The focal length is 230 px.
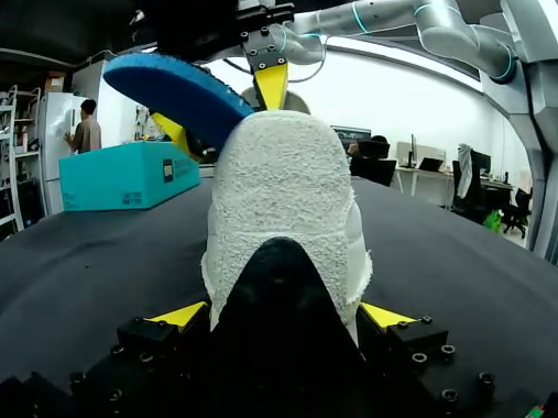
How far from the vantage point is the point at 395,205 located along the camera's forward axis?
480mm

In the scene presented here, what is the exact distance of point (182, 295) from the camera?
0.526 feet

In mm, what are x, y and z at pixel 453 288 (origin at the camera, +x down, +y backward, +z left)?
(69, -155, -156)

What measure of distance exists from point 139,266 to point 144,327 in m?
0.17

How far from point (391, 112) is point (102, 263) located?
12.106 feet

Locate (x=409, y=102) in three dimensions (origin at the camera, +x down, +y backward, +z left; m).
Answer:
(-1.682, -2.937, -2.020)

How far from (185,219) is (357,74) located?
345.6cm

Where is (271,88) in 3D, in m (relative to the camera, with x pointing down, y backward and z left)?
(-0.075, -0.131, 0.005)

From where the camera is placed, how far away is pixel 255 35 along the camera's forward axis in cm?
14.0

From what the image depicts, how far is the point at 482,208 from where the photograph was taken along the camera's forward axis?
1.98m

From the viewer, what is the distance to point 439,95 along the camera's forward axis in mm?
2867

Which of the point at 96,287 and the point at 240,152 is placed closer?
the point at 240,152

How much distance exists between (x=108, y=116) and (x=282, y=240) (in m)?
3.94

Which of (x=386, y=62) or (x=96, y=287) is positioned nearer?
(x=96, y=287)

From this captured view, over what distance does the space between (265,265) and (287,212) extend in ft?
0.06

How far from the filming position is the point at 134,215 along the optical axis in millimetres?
382

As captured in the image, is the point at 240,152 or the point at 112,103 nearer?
the point at 240,152

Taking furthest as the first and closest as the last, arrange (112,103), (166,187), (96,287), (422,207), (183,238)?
1. (112,103)
2. (166,187)
3. (422,207)
4. (183,238)
5. (96,287)

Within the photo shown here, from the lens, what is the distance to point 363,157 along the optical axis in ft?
6.24

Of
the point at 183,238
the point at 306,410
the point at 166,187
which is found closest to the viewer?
the point at 306,410

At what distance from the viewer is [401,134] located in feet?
10.09

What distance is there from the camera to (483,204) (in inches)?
78.93

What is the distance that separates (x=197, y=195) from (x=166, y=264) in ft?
1.26
